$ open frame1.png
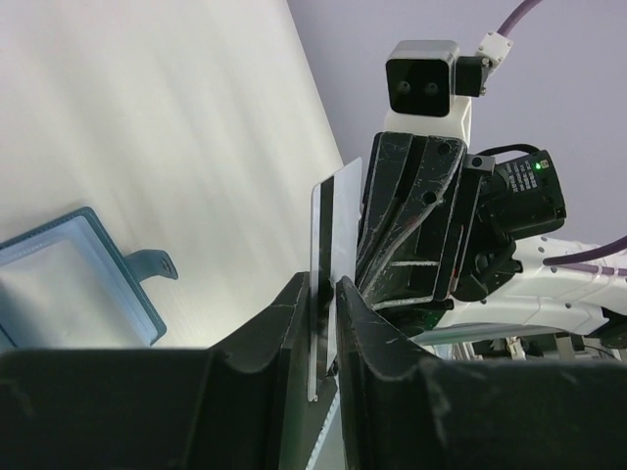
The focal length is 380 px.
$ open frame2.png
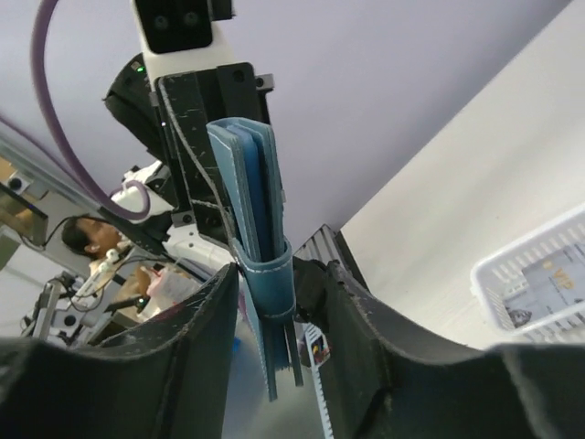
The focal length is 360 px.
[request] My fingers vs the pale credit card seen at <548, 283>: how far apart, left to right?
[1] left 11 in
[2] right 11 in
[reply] 2
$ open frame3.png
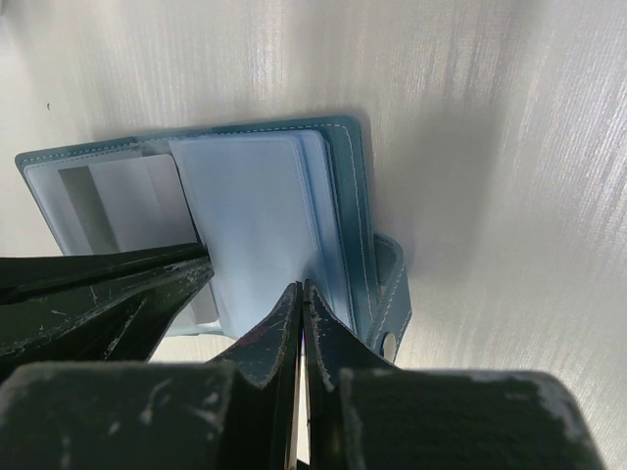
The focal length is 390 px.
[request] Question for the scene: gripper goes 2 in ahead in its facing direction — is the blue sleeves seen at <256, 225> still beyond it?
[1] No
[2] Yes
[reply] 1
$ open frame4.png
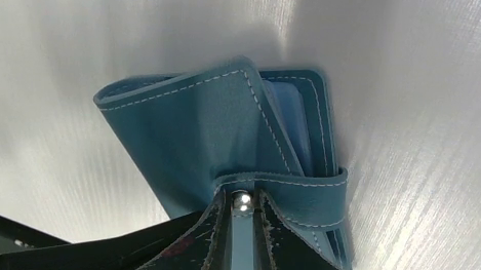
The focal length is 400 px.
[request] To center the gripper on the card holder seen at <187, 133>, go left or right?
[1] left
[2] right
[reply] 1
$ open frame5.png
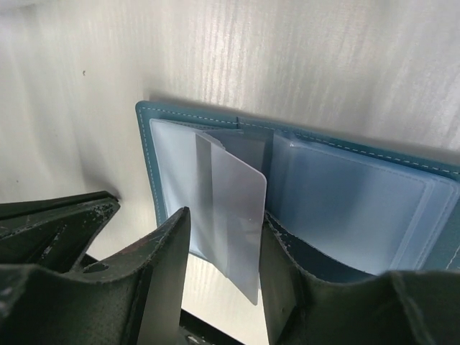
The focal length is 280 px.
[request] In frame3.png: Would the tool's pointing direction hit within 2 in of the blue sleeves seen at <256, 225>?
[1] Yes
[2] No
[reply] 1
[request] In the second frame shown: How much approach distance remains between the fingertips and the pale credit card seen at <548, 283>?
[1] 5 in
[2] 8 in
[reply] 1
